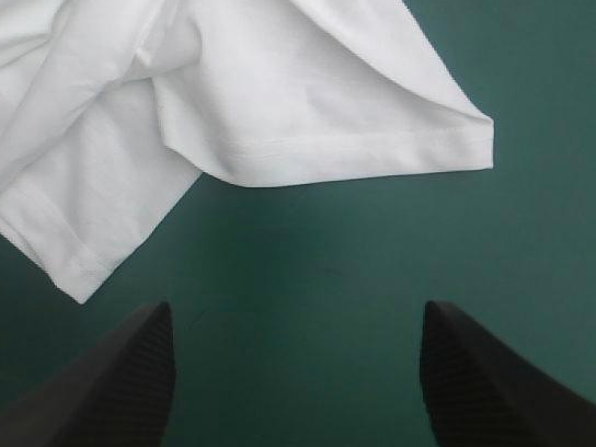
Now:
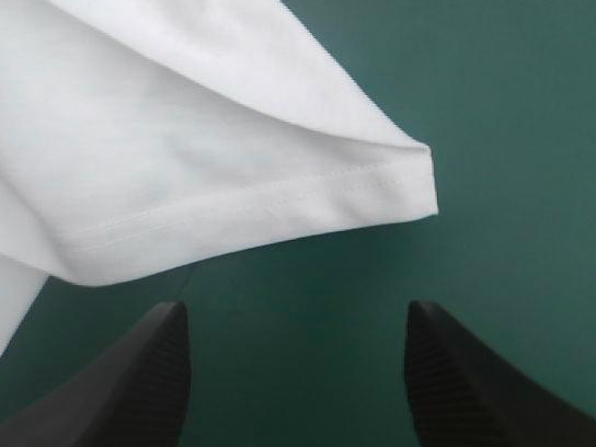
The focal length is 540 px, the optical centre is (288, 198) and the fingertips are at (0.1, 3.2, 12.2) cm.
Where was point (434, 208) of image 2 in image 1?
[490, 163]
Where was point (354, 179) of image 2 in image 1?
[436, 136]
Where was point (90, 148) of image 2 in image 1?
[264, 83]
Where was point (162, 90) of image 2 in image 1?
[309, 54]
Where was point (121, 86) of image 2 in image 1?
[283, 45]
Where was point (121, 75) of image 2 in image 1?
[287, 37]
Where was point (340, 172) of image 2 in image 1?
[426, 131]
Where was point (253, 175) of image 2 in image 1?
[363, 125]
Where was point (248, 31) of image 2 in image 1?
[382, 21]
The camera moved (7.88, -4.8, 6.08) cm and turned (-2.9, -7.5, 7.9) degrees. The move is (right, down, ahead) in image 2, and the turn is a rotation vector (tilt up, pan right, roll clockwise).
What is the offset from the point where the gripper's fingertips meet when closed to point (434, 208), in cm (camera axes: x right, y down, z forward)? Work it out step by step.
Same point in image 1: (490, 163)
Lens distortion: small
Without the rotation = (490, 163) rotated by (2.9, 7.5, -7.9) degrees = (567, 98)
Parallax in x = 567 - 434 = 133 px
Pixels from centre = 567 - 288 = 279 px
Depth = (focal length · move right - pixels from centre · move ahead) / parallax = (540 · 7.88 - 279 · 6.08) / 133 = (4255.2 - 1696.32) / 133 = 2558.88 / 133 = 19.2 cm
Right of the camera = (x - centre x) · depth / focal length = (434 - 288) · 19.2 / 540 = 5.2 cm
Down from the camera = (y - centre y) · depth / focal length = (208 - 198) · 19.2 / 540 = 0.4 cm
From the fingertips = (right, down, depth) - fingertips = (5.2, 0.4, 19.2) - (0.1, 3.2, 12.2) = (5.1, -2.8, 7.0) cm
Between the fingers? no
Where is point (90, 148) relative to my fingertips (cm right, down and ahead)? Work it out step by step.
Same point in image 1: (264, 83)
Lens distortion: small
Without the rotation = (264, 83) rotated by (2.9, 7.5, -7.9) degrees = (317, 54)
Parallax in x = 317 - 90 = 227 px
Pixels from centre = 317 - 288 = 29 px
Depth = (focal length · move right - pixels from centre · move ahead) / parallax = (540 · 7.88 - 29 · 6.08) / 227 = (4255.2 - 176.32) / 227 = 4078.88 / 227 = 18.0 cm
Right of the camera = (x - centre x) · depth / focal length = (90 - 288) · 18.0 / 540 = -6.6 cm
Down from the camera = (y - centre y) · depth / focal length = (148 - 198) · 18.0 / 540 = -1.7 cm
From the fingertips = (right, down, depth) - fingertips = (-6.6, -1.7, 18.0) - (0.1, 3.2, 12.2) = (-6.7, -4.9, 5.8) cm
Between the fingers? no
